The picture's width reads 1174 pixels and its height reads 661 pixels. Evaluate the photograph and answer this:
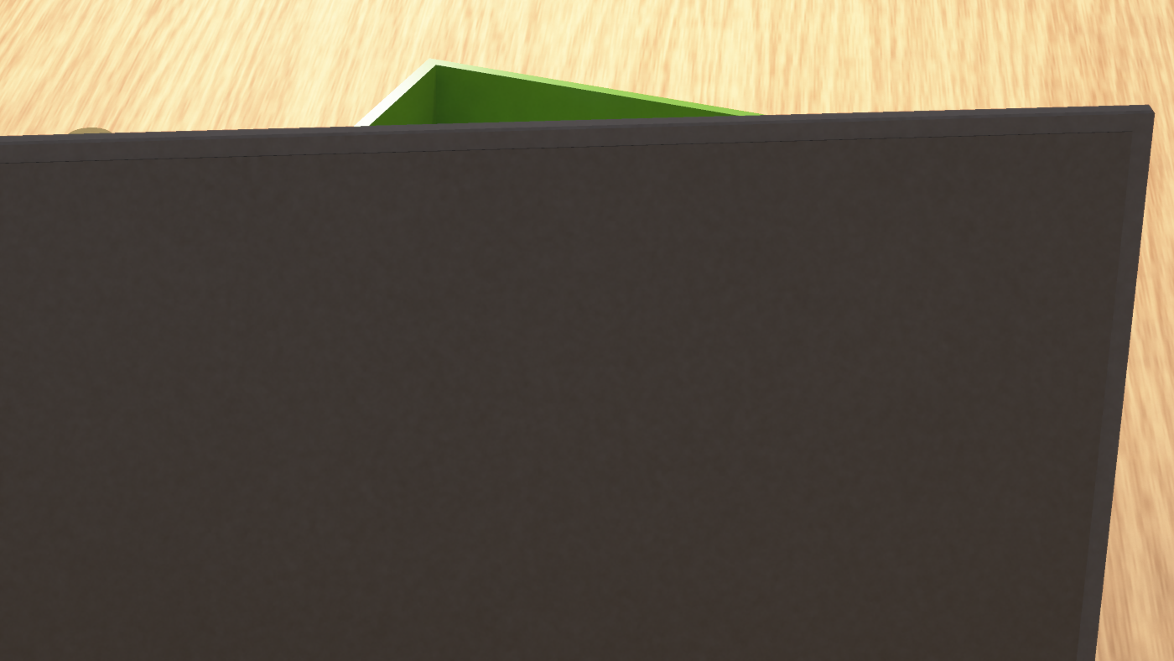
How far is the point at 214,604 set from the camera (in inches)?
55.96

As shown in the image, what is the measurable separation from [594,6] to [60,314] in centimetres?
144.5

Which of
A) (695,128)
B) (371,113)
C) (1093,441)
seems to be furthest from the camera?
(371,113)

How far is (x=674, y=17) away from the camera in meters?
2.73

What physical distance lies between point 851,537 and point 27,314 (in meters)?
0.38

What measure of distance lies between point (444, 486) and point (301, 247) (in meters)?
0.13

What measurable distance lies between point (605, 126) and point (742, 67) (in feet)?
4.30

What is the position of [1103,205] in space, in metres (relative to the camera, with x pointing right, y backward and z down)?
(0.221, -1.378, -0.053)

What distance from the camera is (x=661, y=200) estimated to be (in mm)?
1354

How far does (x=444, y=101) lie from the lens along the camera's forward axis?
2.45 metres

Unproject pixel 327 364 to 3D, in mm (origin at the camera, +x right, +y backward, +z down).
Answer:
(-111, -1372, 14)

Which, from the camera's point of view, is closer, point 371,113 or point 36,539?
point 36,539

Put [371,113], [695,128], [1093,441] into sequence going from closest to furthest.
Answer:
[695,128]
[1093,441]
[371,113]

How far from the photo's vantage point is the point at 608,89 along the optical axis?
2402mm

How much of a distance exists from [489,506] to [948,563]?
0.694 ft

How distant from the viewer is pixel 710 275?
4.504ft

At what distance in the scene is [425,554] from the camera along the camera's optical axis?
4.664 ft

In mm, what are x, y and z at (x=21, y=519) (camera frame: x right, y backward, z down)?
(-244, -1391, 82)

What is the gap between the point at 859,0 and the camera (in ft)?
9.10

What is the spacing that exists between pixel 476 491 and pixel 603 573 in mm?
72

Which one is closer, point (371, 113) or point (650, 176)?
point (650, 176)

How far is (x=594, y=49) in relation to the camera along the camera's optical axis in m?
2.67
